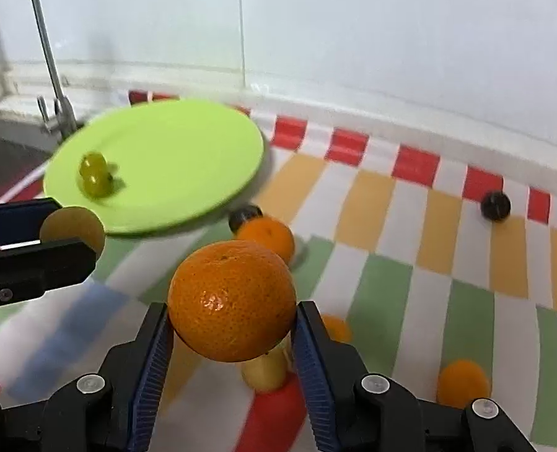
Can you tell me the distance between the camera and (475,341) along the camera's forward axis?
0.748ft

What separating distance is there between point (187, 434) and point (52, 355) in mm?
105

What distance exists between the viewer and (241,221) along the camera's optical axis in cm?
28.3

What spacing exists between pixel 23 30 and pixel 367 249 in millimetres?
622

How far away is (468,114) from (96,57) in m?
0.483

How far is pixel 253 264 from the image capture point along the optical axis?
0.109 meters

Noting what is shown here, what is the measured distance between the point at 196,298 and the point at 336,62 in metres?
0.326

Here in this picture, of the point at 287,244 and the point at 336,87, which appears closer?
the point at 287,244

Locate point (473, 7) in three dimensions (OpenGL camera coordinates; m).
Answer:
(0.182, 0.191, -0.271)

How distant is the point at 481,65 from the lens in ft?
0.994

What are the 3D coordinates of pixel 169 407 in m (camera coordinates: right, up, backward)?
(-0.059, -0.104, -0.192)

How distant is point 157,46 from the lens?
419mm

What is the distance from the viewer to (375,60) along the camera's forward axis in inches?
13.50

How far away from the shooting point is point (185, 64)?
424 millimetres

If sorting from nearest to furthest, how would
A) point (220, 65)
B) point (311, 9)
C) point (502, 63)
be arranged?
1. point (502, 63)
2. point (311, 9)
3. point (220, 65)

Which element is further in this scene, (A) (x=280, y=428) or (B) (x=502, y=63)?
(B) (x=502, y=63)

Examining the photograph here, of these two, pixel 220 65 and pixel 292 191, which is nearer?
pixel 292 191

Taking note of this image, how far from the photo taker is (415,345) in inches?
8.98

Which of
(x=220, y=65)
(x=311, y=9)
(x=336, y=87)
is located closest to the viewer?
(x=311, y=9)

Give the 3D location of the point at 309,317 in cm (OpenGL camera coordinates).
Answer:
(0.9, -2.6, -10.8)

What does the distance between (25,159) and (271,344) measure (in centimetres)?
46.7

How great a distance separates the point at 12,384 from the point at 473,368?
0.280m

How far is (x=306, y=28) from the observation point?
1.133 feet
